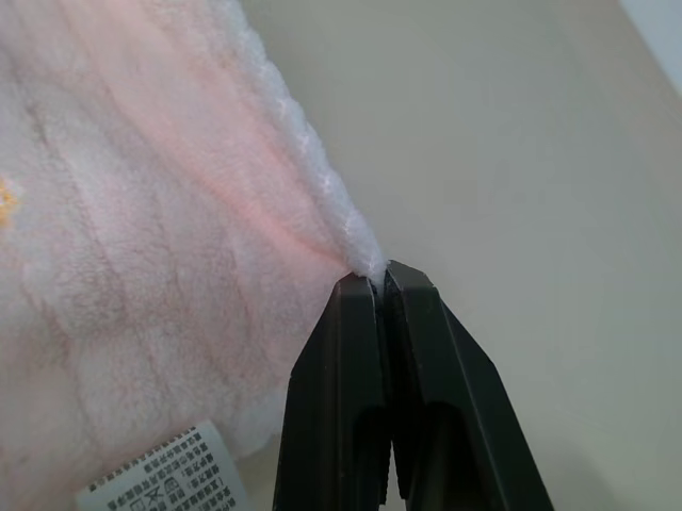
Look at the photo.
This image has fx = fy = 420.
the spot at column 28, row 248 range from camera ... 0.08 m
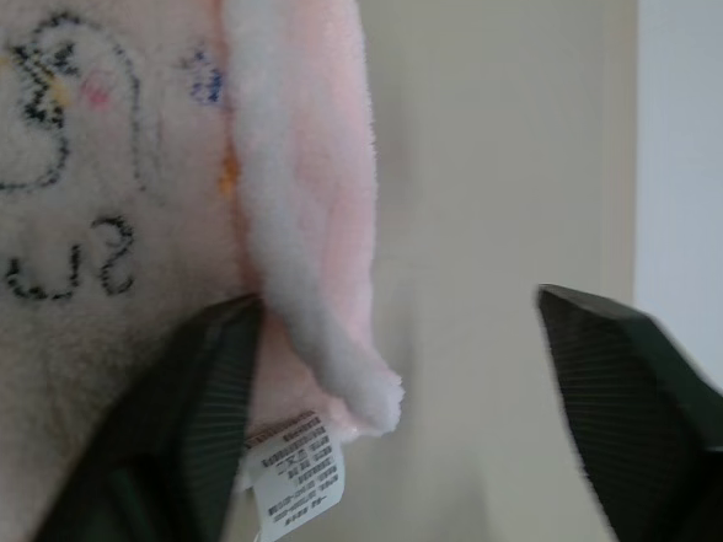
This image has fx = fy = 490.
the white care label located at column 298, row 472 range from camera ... 0.12 m
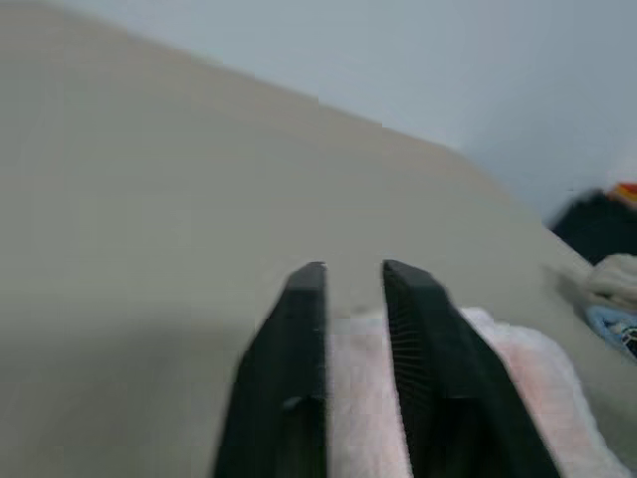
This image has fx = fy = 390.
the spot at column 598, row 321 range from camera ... 0.44 m
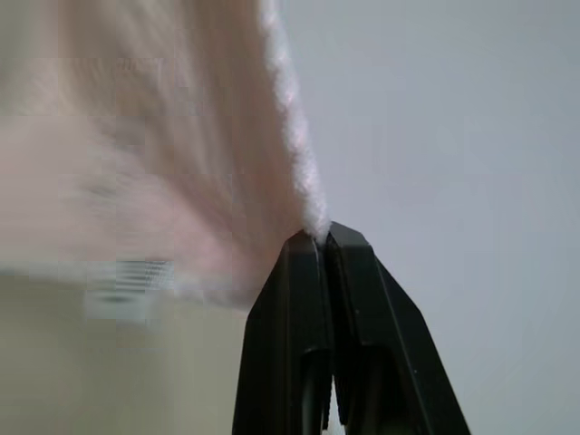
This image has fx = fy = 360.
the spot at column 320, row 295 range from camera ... 0.07 m
